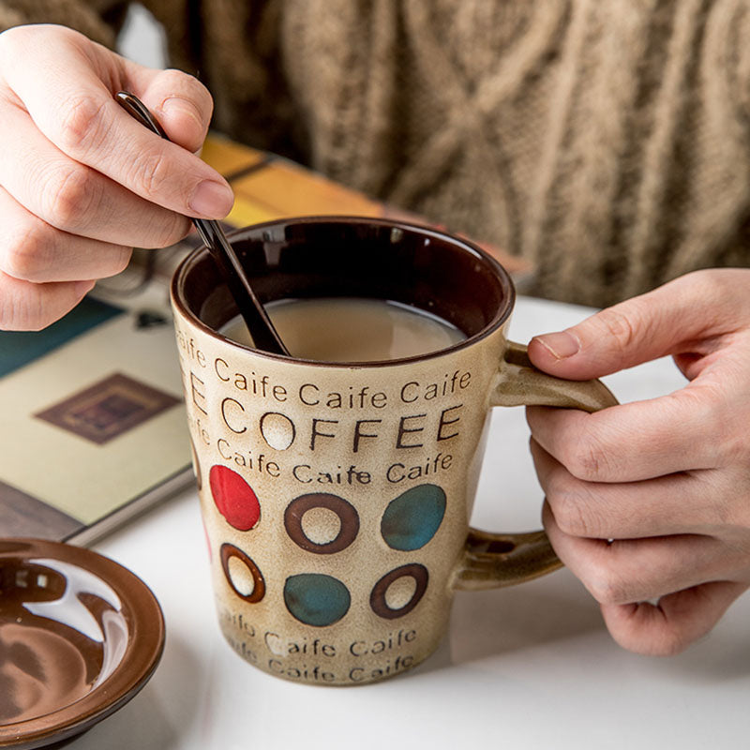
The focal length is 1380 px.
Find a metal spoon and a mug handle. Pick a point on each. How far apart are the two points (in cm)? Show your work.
Metal spoon: at (219, 252), depth ≈ 35.5 cm
Mug handle: at (527, 546), depth ≈ 39.3 cm
Offset in the image plane ≈ 11.6 cm
Depth offset = 39.3 − 35.5 = 3.8 cm
Total distance = √(offset in the image plane² + depth offset²) = √(11.6² + 3.8²) = 12.2 cm
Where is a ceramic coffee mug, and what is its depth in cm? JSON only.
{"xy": [352, 450], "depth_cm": 33.5}
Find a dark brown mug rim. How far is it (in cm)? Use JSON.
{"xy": [351, 220], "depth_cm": 38.7}
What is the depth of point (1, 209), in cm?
37.3
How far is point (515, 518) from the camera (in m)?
0.443
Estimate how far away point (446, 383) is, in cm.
33.5
